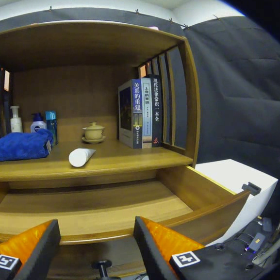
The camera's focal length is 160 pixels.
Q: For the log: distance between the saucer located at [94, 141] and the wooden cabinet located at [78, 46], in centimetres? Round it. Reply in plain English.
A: As the crow flies, the saucer located at [94, 141] to the wooden cabinet located at [78, 46] is 39 centimetres.
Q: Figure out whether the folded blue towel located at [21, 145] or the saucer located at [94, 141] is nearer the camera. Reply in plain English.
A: In the depth comparison of the saucer located at [94, 141] and the folded blue towel located at [21, 145], the closer one is the folded blue towel.
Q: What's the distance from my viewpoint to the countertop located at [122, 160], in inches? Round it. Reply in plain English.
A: From where the picture was taken, the countertop located at [122, 160] is about 15 inches away.
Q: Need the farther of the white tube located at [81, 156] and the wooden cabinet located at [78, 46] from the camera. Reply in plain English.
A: Seen from the camera, of the white tube located at [81, 156] and the wooden cabinet located at [78, 46] the further one is the wooden cabinet.
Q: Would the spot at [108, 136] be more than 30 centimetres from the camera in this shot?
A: yes
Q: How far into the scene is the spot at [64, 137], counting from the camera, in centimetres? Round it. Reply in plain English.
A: The distance from the camera to the spot at [64, 137] is 63 centimetres.
